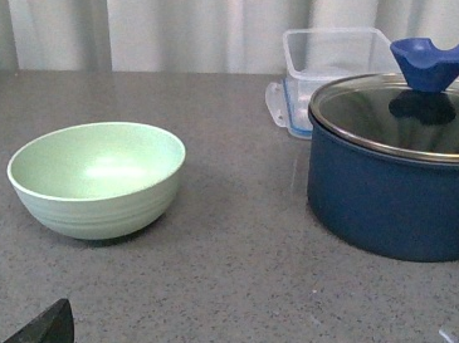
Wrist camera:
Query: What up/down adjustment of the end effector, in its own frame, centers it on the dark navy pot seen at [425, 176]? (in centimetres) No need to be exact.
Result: Move the gripper 8 cm down.
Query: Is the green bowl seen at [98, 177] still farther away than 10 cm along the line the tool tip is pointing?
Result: yes
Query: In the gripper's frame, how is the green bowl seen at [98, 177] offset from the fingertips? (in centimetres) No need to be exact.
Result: The gripper should go 13 cm left, 14 cm down and 32 cm forward.
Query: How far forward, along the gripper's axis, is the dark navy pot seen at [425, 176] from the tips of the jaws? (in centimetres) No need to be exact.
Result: Around 22 cm to go.
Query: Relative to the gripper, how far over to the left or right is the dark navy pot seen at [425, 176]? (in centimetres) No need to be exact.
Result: About 12 cm right, I think.
